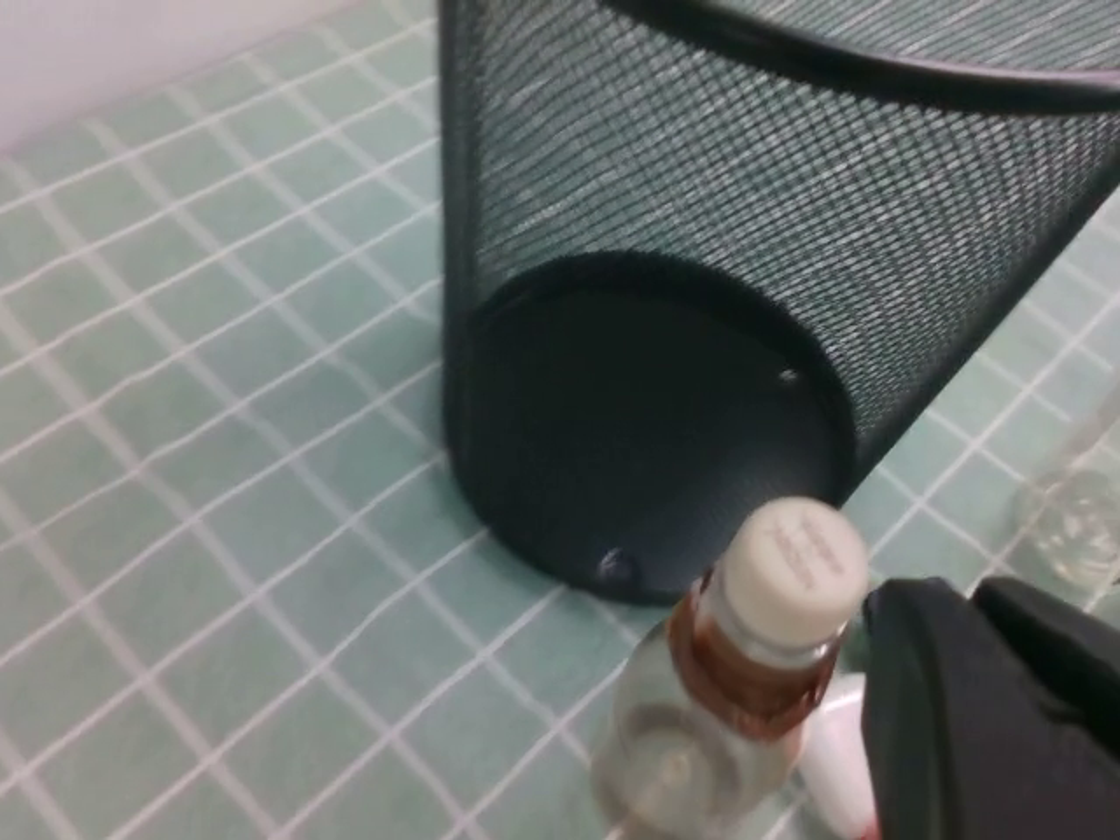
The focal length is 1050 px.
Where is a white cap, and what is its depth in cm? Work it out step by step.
Location: (795, 560)
Opposite edges: (749, 628), (842, 517)
Span in the image = sqrt((842 - 749)^2 + (628 - 517)^2) = 145 px
Real span: about 3.5 cm
Depth = focal length * real span / span in the image = 1050 * 3.5 / 145 = 25.3 cm
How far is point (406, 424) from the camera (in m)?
0.457
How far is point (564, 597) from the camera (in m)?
0.415
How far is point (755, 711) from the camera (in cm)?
27.6
